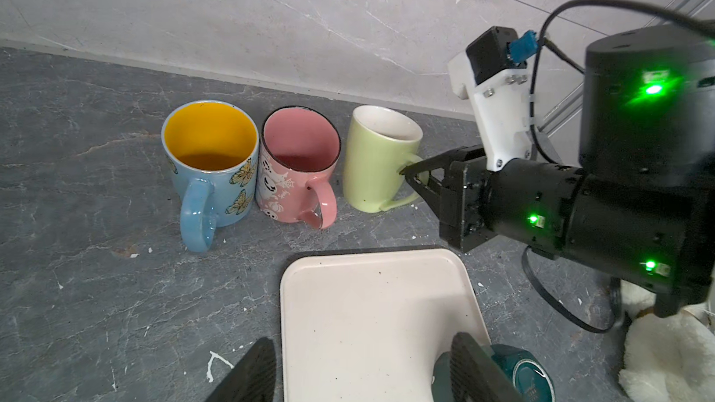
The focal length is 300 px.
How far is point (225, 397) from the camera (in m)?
0.06
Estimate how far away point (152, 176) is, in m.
0.36
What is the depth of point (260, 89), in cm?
49.1
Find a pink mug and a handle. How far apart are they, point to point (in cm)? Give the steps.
Pink mug: pixel (302, 141), depth ≈ 37.0 cm
Handle: pixel (196, 207), depth ≈ 26.2 cm
Difference in the image plane ≈ 10.0 cm
Depth difference = 37.0 − 26.2 = 10.8 cm
Distance = √(difference in the image plane² + depth difference²) = √(10.0² + 10.8²) = 14.7 cm
